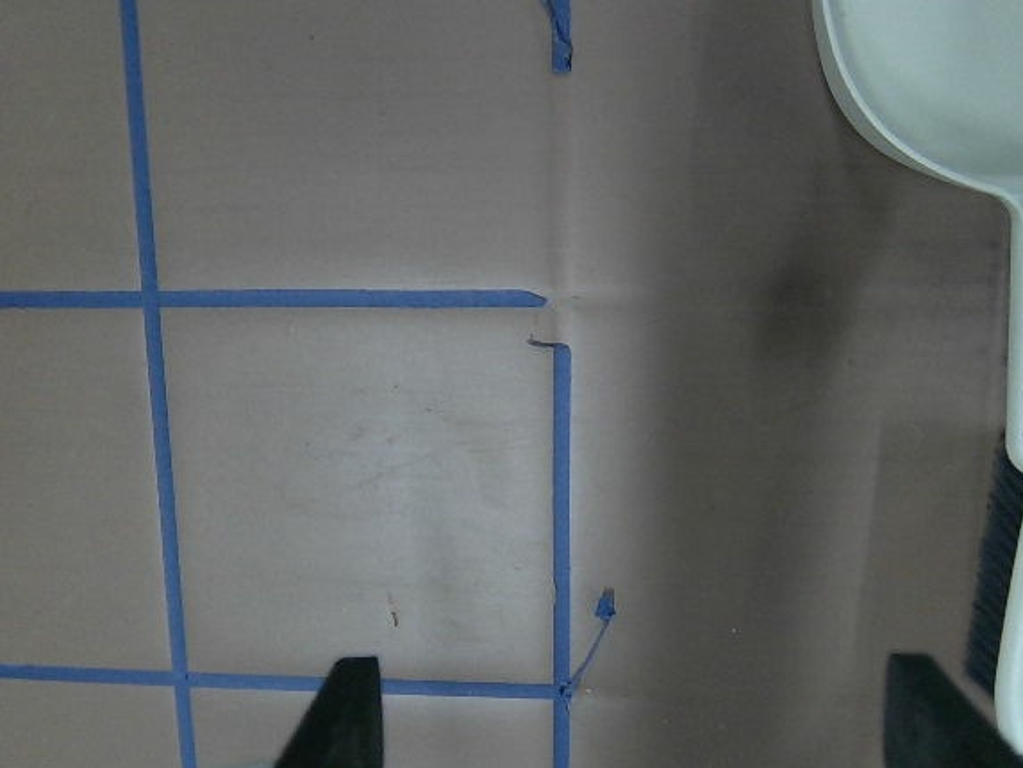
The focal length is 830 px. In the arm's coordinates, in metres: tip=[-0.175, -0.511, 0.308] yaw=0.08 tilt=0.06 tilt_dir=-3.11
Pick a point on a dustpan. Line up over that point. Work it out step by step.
Dustpan: pixel (982, 50)
Spot straight below the gripper: (635, 413)
Gap right in the image ≈ 0.186 m
Gap up in the image ≈ 0.192 m
Image right, in the arm's axes = (cos(yaw), sin(yaw)) = (cos(0.08), sin(0.08)) = (0.997, 0.080)
Image up, in the arm's axes = (-sin(yaw), cos(yaw)) = (-0.080, 0.997)
Move = gap right * image right + gap up * image up = 0.186 * (0.997, 0.080) + 0.192 * (-0.080, 0.997) = (0.170, 0.206) m
New position = tip + move = (-0.175, -0.511) + (0.170, 0.206) = (-0.005, -0.305) m
Length of the move = sqrt(0.170^2 + 0.206^2) = 0.267 m
Already lined up (within 0.02 m)? 0.267 >= 0.02, so no
